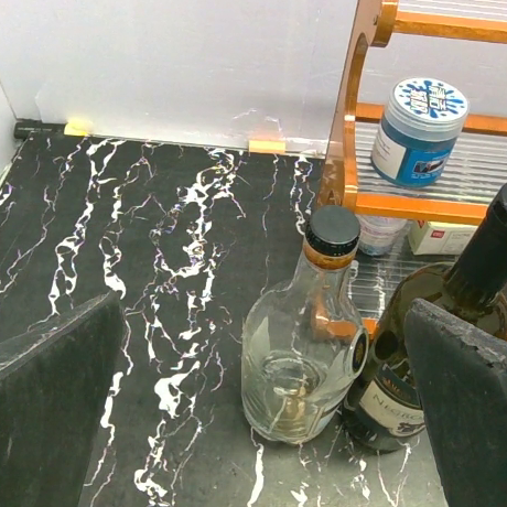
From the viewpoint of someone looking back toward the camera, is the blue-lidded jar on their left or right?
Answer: left
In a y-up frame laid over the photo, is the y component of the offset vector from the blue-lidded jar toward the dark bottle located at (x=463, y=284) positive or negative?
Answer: negative
